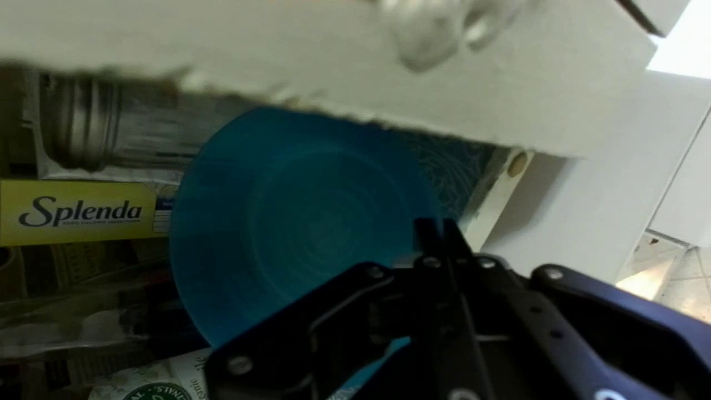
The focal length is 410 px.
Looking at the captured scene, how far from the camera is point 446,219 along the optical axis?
0.16 m

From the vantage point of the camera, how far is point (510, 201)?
26.6cm

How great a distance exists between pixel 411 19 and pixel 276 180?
0.13 meters

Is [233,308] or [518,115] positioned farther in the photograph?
[233,308]

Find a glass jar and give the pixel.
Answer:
(144,124)

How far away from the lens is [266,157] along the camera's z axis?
18.7cm

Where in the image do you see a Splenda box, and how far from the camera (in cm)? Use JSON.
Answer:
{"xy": [78, 212], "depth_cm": 28.0}

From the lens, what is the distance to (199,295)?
0.611 ft

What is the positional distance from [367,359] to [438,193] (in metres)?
0.09

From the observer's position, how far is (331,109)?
0.07 m

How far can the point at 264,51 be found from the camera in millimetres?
61

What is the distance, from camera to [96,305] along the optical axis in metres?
0.26

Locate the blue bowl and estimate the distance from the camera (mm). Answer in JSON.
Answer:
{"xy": [310, 210], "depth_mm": 200}

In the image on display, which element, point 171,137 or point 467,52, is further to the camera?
point 171,137

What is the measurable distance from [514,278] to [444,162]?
0.244 ft

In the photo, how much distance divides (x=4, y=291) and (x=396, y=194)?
0.33 metres

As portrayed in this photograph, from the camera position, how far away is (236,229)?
19.8 cm

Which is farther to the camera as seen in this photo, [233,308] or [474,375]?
[233,308]

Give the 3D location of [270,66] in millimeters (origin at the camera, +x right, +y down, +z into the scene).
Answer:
(-14, -21, 63)

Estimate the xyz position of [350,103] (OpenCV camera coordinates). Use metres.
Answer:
(-0.001, -0.018, 0.076)
